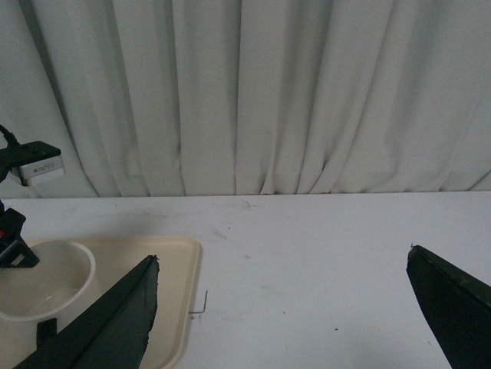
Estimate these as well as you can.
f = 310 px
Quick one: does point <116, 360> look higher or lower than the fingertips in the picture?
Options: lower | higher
lower
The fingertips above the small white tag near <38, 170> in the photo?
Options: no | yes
no
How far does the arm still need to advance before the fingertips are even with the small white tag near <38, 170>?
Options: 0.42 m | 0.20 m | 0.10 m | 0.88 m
0.20 m
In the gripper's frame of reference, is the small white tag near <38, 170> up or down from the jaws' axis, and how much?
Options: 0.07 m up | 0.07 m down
0.07 m down
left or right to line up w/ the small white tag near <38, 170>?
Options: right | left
left
